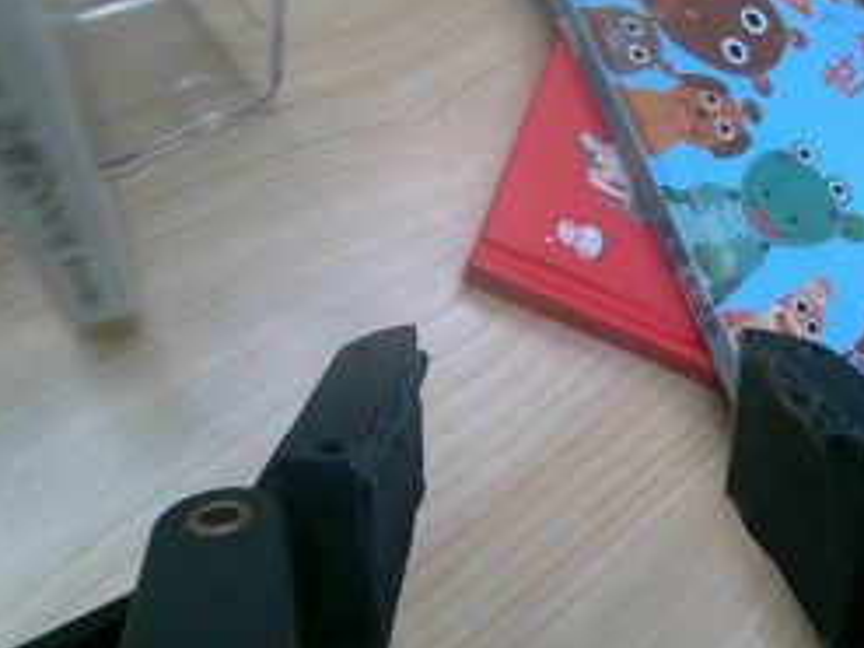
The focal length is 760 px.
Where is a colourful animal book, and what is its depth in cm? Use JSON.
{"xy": [844, 103], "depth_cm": 23.4}
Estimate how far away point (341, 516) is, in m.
0.076
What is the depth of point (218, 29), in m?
0.206
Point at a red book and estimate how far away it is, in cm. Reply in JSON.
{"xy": [568, 257], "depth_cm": 20.2}
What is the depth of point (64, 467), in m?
0.165
